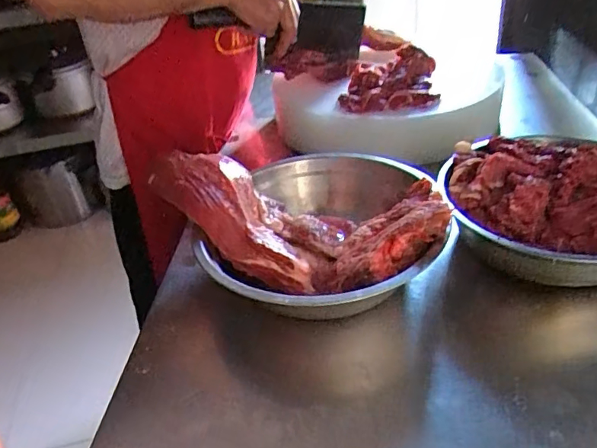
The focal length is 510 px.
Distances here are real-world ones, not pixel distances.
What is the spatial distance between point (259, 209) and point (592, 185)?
36.4cm

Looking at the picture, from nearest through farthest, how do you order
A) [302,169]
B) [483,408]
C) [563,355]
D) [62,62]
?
[483,408]
[563,355]
[302,169]
[62,62]

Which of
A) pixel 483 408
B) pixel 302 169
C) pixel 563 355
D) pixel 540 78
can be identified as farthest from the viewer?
pixel 540 78

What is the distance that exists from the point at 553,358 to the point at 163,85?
0.634m

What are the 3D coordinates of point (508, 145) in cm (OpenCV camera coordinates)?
(24.5, -9.1, 59.4)

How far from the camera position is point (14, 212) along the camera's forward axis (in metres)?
2.362

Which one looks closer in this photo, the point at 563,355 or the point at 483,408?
the point at 483,408

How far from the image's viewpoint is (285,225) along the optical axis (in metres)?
0.586

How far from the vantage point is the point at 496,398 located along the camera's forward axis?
1.381 ft

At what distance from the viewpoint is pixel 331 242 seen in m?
0.542

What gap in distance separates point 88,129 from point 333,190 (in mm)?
1811

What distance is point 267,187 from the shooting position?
0.650 metres

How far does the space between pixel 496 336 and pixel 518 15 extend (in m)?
0.825

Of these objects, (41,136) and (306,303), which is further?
(41,136)

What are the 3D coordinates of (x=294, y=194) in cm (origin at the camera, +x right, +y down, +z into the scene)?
(-0.5, -3.8, 66.0)

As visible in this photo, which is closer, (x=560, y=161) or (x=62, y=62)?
(x=560, y=161)

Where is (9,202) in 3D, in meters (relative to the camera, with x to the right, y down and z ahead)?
(-1.332, -0.100, 2.346)

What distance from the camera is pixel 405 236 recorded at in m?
0.476

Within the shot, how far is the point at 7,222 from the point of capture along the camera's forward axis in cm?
237.4

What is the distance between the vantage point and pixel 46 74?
2.067m

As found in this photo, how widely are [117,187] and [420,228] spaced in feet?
1.848

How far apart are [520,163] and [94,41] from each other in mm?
601

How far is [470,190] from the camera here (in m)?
0.549
